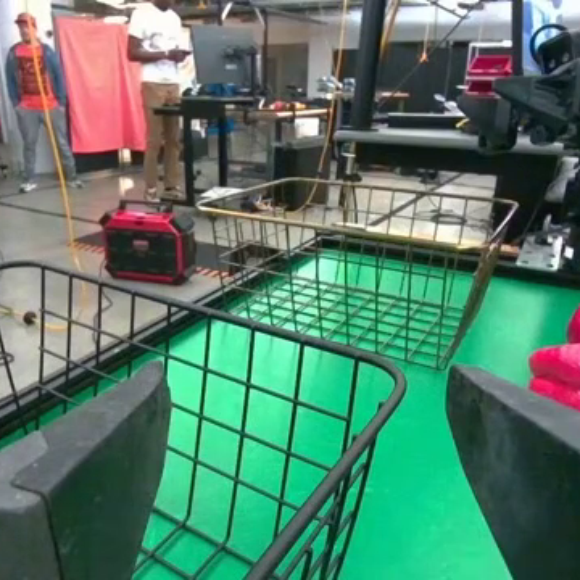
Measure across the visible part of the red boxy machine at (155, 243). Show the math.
Physical size ≈ 54.9 cm
Opposite edges: (105, 243), (195, 243)
Size in pixels = 195 - 105 = 90 px
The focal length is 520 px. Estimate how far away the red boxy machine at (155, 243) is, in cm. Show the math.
Depth = focal length × physical size / size in pixels = 520 × 54.9 / 90 = 317.2 cm
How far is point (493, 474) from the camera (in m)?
0.088
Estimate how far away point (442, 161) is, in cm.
108.7
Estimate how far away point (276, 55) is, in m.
4.672
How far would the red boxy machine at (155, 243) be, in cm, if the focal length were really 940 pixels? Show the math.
Depth = focal length × physical size / size in pixels = 940 × 54.9 / 90 = 573.4 cm
